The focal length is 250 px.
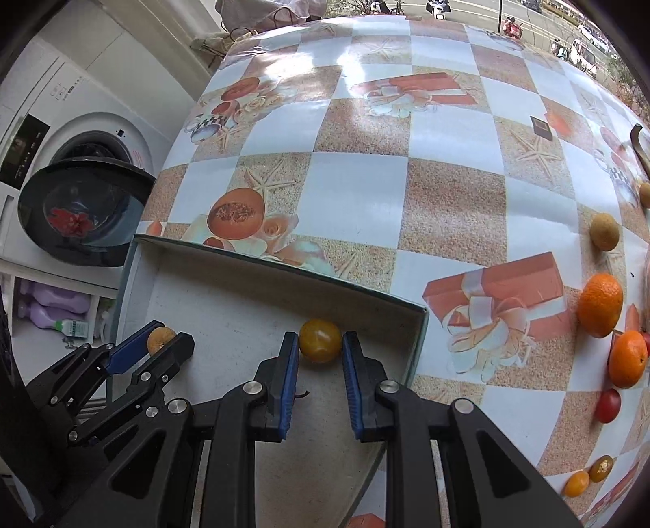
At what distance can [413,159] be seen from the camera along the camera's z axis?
13.9 centimetres

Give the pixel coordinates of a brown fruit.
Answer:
[605,231]

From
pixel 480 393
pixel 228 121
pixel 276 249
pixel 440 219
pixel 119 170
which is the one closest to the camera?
pixel 480 393

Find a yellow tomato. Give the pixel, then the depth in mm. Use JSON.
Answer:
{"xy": [320, 340], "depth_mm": 116}

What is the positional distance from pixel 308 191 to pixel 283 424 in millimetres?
136

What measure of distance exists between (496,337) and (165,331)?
20.8cm

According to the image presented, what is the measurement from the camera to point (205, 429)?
6.3 cm

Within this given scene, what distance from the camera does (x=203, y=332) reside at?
15.6 cm

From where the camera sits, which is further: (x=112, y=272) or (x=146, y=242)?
(x=112, y=272)

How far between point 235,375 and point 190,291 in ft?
0.233

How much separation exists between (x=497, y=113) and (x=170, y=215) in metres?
0.294

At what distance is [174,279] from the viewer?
0.175 m

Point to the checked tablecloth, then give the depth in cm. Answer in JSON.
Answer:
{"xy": [365, 195], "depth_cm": 14.4}

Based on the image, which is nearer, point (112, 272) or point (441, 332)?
point (441, 332)

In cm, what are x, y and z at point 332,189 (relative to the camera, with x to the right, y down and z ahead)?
(0.9, -5.6, 15.2)

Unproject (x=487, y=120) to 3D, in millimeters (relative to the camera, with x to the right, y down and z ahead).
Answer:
(126, -118, 126)

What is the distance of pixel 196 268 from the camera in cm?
16.8

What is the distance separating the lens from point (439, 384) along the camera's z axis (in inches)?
4.41

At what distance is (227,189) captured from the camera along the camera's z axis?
18.0cm

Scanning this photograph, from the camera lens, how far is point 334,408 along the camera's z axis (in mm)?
123

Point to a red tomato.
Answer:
(609,405)
